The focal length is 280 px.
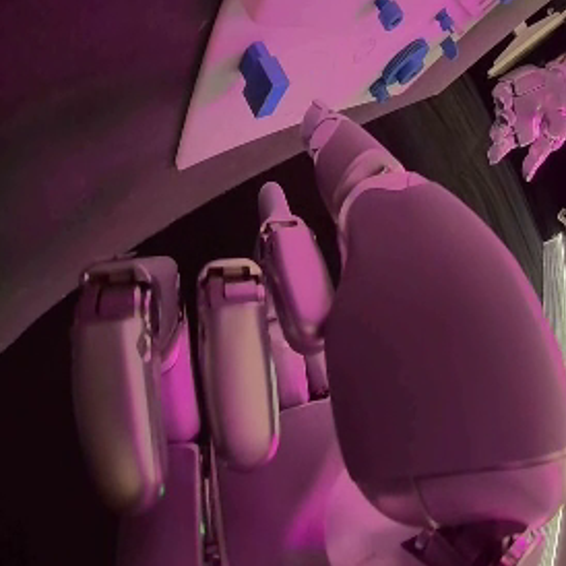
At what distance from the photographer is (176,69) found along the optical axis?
114mm

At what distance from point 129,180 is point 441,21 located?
28.5 cm

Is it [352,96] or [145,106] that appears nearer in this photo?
[145,106]

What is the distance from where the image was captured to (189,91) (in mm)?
134

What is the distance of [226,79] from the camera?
135 mm

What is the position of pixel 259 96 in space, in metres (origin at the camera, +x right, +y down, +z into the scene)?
(-0.015, -0.073, 0.127)

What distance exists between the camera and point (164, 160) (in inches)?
6.96

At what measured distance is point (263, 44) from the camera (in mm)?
122

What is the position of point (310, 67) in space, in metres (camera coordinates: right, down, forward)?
(0.015, -0.121, 0.171)

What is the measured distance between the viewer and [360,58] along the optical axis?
0.652ft

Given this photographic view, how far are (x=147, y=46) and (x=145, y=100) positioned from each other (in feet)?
0.094

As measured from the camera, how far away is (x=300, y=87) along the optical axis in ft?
0.632

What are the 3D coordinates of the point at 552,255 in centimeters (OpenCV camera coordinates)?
(274.5, -13.9, 197.5)

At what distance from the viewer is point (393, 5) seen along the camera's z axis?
0.352 feet

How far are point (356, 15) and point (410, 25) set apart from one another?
11.2 centimetres

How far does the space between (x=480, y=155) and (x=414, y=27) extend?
6.392 ft

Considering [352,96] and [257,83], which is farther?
[352,96]

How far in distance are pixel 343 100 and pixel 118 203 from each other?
23.3cm

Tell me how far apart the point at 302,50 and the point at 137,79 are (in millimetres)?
99

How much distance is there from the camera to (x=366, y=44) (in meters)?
0.181
